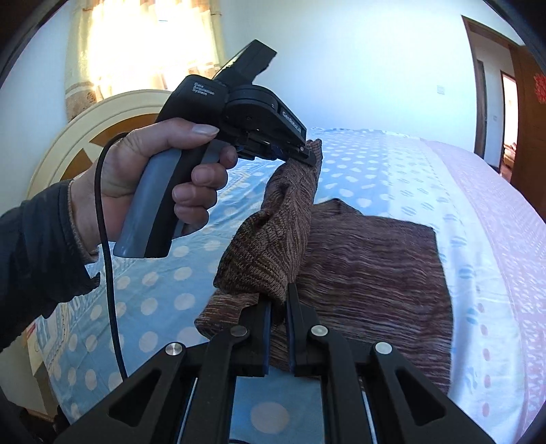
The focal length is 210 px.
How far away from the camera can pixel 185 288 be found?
26.0cm

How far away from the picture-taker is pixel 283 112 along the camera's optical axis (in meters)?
0.133

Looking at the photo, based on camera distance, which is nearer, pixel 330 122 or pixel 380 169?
pixel 380 169

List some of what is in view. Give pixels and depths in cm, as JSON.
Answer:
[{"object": "brown knit garment", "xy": [368, 266], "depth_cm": 23.4}, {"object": "bed", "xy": [392, 163], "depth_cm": 54.3}]

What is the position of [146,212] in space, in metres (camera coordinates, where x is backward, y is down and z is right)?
(-0.118, -0.015, -0.084)

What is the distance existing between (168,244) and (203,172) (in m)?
0.055

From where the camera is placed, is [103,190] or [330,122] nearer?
[103,190]

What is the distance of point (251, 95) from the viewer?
0.116m

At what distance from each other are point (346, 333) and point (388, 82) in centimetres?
208.3

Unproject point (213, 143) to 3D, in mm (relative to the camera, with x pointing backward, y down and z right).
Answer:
(-142, -69, -46)

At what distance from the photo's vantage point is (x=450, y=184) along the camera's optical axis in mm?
401

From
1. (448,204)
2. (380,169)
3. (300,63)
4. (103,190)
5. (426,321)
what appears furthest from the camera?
(300,63)

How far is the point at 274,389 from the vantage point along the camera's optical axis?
14.1 centimetres

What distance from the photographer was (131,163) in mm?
109

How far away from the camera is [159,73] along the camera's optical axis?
97.3cm

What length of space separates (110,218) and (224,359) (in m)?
0.125

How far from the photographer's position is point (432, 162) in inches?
21.51

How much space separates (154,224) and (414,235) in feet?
1.022
